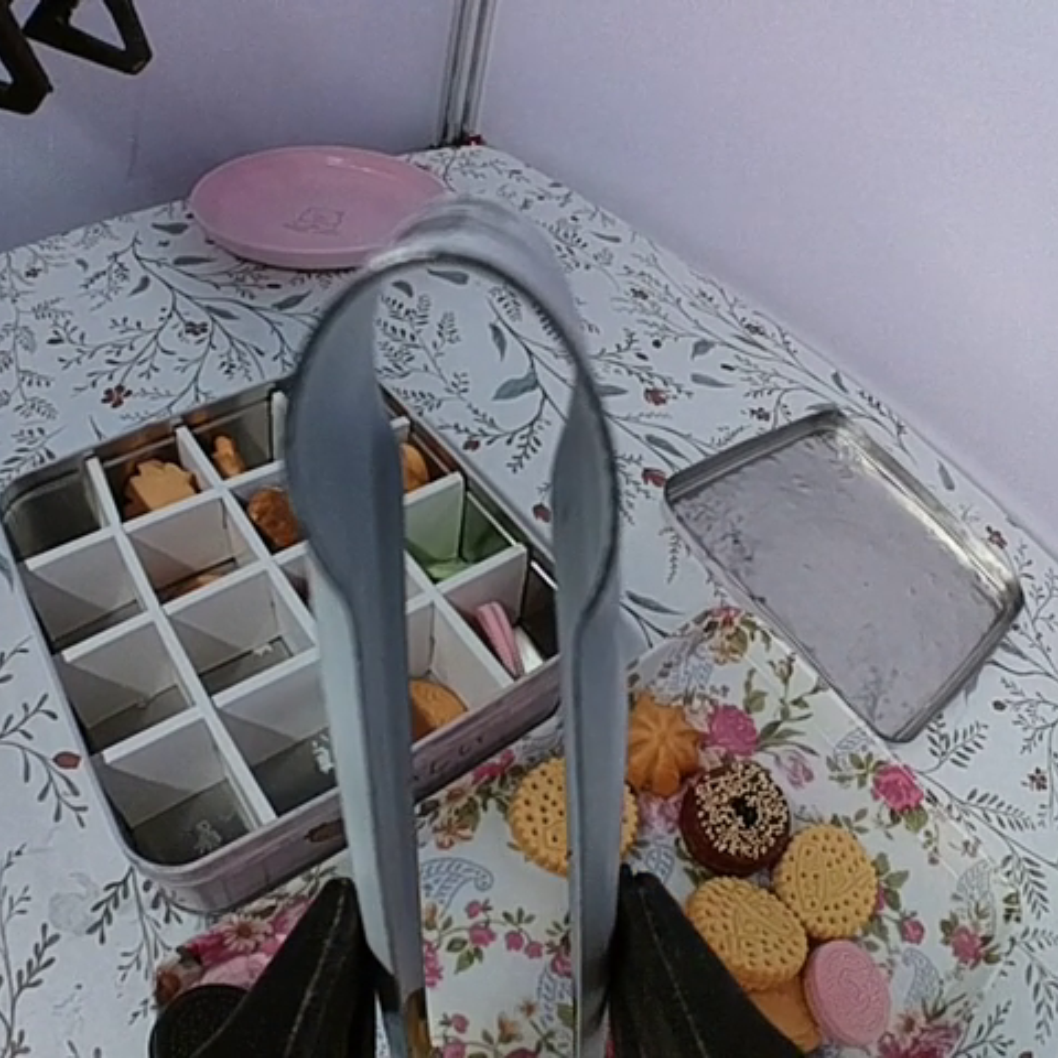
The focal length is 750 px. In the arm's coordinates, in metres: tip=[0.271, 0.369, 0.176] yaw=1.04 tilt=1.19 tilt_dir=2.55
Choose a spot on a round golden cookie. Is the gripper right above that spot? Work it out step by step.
Round golden cookie: at (823, 876)
Where the gripper would land: (415, 1016)
Gap right in the image ≈ 0.155 m
Gap up in the image ≈ 0.042 m
Image right, in the arm's axes = (cos(yaw), sin(yaw)) = (cos(1.04), sin(1.04)) = (0.506, 0.862)
Image up, in the arm's axes = (-sin(yaw), cos(yaw)) = (-0.862, 0.506)
Move = gap right * image right + gap up * image up = 0.155 * (0.506, 0.862) + 0.042 * (-0.862, 0.506) = (0.042, 0.155) m
New position = tip + move = (0.271, 0.369) + (0.042, 0.155) = (0.313, 0.524) m
Length of the move = sqrt(0.042^2 + 0.155^2) = 0.161 m
Lined up (within 0.02 m)? 0.161 >= 0.02, so no
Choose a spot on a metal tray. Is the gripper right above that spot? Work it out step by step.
Metal tray: at (818, 527)
Where the gripper would land: (415, 1016)
Gap right in the image ≈ 0.218 m
Gap up in the image ≈ 0.241 m
Image right, in the arm's axes = (cos(yaw), sin(yaw)) = (cos(1.04), sin(1.04)) = (0.506, 0.862)
Image up, in the arm's axes = (-sin(yaw), cos(yaw)) = (-0.862, 0.506)
Move = gap right * image right + gap up * image up = 0.218 * (0.506, 0.862) + 0.241 * (-0.862, 0.506) = (-0.097, 0.310) m
New position = tip + move = (0.271, 0.369) + (-0.097, 0.310) = (0.174, 0.679) m
Length of the move = sqrt((-0.097)^2 + 0.310^2) = 0.325 m
Lined up (within 0.02 m)? 0.325 >= 0.02, so no
